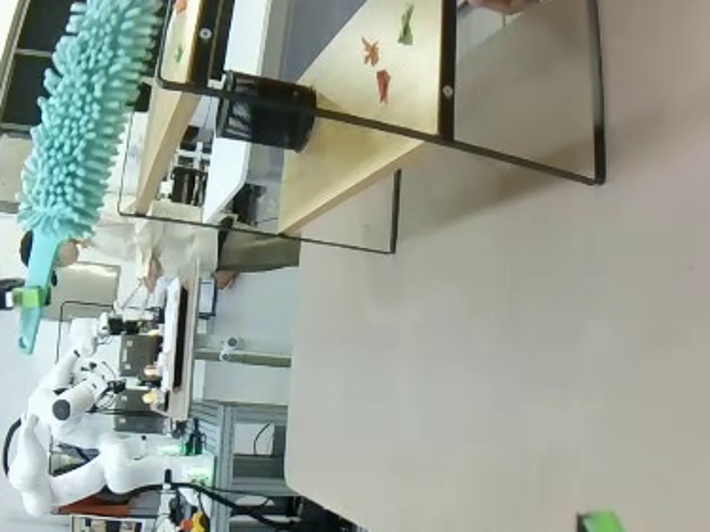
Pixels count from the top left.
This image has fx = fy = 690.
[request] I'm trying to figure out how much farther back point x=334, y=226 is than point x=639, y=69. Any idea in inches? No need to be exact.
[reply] 24 inches
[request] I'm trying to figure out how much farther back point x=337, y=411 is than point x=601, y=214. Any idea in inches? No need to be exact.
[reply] 19 inches
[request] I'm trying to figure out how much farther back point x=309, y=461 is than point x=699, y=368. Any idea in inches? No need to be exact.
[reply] 27 inches
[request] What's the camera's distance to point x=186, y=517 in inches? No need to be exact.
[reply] 98 inches
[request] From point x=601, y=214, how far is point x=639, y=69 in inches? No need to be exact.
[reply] 5 inches
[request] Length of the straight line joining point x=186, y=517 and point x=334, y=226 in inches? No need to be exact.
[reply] 73 inches
